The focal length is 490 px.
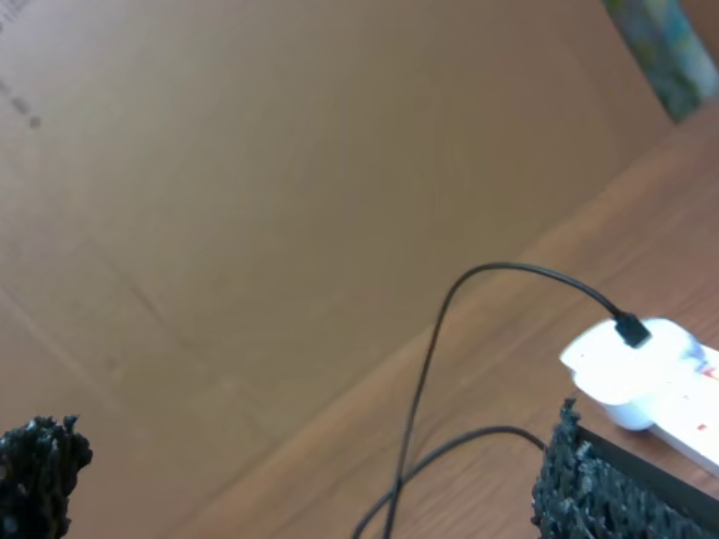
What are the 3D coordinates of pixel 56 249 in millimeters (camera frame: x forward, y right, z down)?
(582, -386, -26)

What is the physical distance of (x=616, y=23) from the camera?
619 millimetres

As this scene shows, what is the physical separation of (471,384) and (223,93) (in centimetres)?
43.4

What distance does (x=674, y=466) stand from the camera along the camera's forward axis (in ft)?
1.01

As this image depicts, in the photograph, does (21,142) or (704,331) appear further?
(21,142)

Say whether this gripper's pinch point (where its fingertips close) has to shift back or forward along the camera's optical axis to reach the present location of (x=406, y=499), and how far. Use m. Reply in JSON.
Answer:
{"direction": "forward", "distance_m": 0.335}

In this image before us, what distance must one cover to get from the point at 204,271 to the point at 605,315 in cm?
45.0

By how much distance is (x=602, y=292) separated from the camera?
482mm

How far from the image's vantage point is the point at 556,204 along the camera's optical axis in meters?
0.66

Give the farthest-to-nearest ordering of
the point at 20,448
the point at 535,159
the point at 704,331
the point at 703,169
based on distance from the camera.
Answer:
the point at 535,159 → the point at 703,169 → the point at 704,331 → the point at 20,448

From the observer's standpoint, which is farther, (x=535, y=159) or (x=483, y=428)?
(x=535, y=159)

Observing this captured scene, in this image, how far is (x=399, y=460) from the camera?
0.48 metres

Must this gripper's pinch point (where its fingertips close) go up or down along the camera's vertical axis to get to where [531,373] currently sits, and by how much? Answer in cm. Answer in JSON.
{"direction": "down", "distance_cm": 6.0}

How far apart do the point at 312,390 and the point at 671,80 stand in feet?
2.00

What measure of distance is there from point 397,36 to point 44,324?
1.894 feet

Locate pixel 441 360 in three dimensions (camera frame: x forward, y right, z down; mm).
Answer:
(573, 93, 105)

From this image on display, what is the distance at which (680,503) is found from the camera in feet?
0.22

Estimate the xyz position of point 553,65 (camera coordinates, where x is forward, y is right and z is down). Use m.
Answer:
(0.618, 0.237, -0.252)

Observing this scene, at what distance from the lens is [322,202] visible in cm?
61.5

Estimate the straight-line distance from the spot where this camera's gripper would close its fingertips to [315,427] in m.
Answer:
0.57

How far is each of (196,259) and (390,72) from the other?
1.097 ft

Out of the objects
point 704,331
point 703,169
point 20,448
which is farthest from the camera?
point 703,169

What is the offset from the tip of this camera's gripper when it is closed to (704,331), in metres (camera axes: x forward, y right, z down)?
(0.279, 0.257, 0.010)

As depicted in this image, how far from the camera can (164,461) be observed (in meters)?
0.66

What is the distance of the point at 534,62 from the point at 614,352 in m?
0.42

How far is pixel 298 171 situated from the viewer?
1.980ft

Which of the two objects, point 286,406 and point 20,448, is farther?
point 286,406
